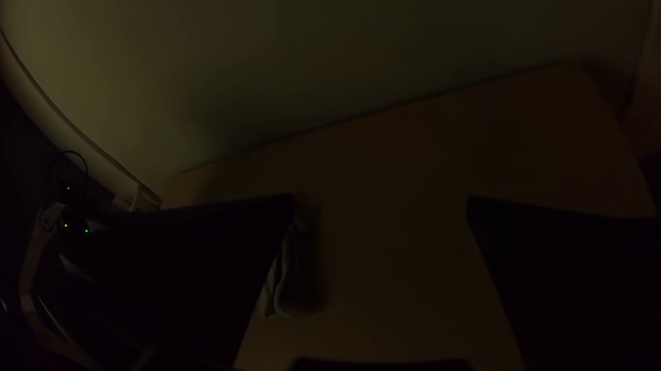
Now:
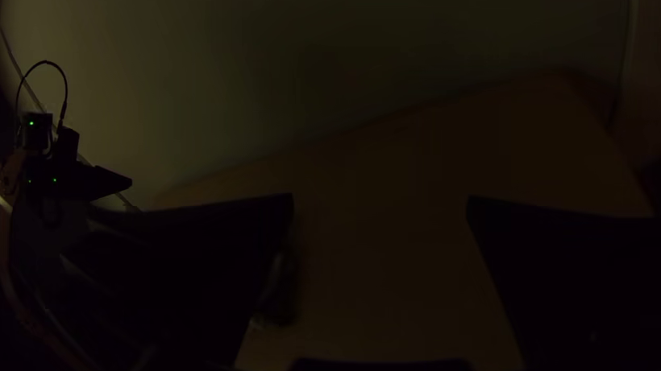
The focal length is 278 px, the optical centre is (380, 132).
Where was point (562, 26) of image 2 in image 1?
[586, 22]
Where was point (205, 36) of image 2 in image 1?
[221, 22]
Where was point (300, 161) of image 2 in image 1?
[321, 145]
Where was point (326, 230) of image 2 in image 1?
[351, 218]
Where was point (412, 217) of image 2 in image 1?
[437, 208]
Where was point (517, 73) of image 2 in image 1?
[539, 64]
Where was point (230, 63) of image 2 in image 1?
[248, 48]
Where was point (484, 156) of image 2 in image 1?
[507, 150]
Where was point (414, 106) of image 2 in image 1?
[437, 93]
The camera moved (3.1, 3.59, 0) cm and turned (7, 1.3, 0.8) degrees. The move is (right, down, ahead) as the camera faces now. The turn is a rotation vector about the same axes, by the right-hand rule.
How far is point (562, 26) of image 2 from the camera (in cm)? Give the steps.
In image 1: (586, 22)
Lens distortion: too large to triangulate
Depth ~ 42.0 cm
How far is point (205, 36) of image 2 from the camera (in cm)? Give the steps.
In image 1: (221, 22)
Lens distortion: too large to triangulate
Depth ~ 40.3 cm
